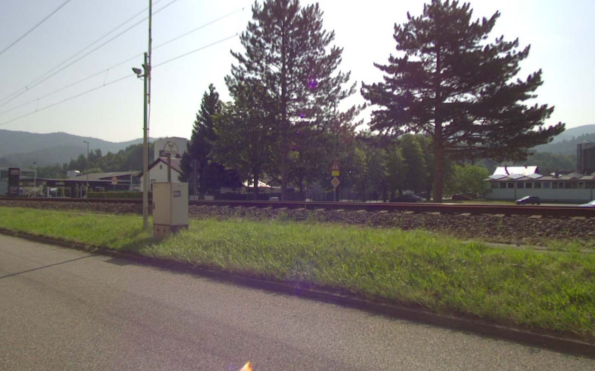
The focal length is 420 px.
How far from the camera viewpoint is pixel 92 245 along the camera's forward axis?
9765mm

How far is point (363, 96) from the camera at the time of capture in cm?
2217

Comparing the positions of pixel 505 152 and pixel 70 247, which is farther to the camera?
pixel 505 152

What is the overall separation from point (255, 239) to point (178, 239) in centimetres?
220

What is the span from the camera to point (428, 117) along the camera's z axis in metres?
20.6

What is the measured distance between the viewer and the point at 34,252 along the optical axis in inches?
396

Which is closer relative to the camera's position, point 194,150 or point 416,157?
point 194,150

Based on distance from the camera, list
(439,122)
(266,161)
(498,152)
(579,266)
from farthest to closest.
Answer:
(266,161) → (439,122) → (498,152) → (579,266)

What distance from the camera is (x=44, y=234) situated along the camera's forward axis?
1172 cm

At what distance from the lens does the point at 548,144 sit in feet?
81.5

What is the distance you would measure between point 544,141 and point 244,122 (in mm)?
20498

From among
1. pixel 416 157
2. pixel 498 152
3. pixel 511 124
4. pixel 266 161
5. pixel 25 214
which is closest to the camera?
pixel 25 214

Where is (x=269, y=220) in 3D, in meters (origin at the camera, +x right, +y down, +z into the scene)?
(-0.75, 0.89, 11.11)

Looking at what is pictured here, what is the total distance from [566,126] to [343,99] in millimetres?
14054

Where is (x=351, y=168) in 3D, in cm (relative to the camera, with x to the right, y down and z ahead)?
(645, -197, 5059)

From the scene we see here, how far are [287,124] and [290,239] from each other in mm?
24052

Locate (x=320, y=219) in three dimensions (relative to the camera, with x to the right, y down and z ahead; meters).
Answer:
(0.54, 0.80, 10.29)

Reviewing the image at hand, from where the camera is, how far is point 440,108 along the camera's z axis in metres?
25.2

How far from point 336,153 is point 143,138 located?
74.1ft

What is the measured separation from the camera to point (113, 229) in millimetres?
11336

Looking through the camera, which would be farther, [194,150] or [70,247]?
[194,150]

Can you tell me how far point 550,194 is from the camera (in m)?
80.6

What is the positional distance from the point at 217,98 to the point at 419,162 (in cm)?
3592
